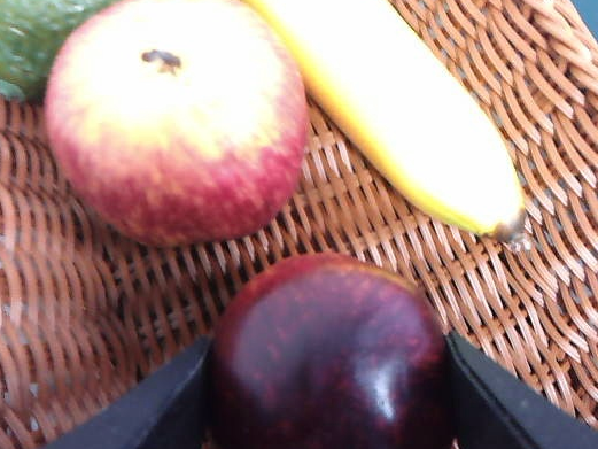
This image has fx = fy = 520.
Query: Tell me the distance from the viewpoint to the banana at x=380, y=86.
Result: Its depth is about 15.7 cm.
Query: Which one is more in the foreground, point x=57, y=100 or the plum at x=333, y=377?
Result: The plum at x=333, y=377 is nearer.
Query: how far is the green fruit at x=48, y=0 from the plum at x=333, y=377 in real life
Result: Roughly 14.0 cm in a straight line.
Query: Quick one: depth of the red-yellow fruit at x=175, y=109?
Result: 12.6 cm.
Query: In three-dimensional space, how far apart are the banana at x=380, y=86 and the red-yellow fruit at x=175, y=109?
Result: Just about 6.4 cm.
